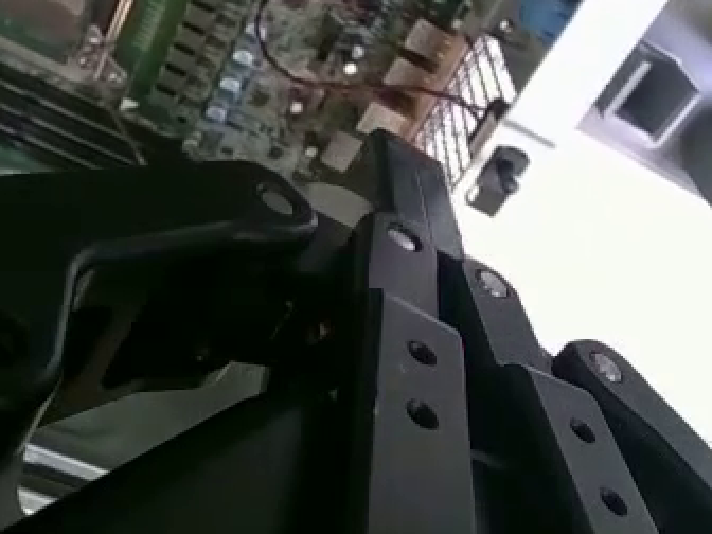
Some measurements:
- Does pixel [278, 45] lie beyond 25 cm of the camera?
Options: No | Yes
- Yes
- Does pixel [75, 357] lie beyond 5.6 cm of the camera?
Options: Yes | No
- Yes
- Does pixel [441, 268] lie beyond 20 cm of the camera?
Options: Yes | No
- No
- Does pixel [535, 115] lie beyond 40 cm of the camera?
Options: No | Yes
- No
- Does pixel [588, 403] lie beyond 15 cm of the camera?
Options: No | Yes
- No
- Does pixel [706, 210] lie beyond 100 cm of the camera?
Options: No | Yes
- No
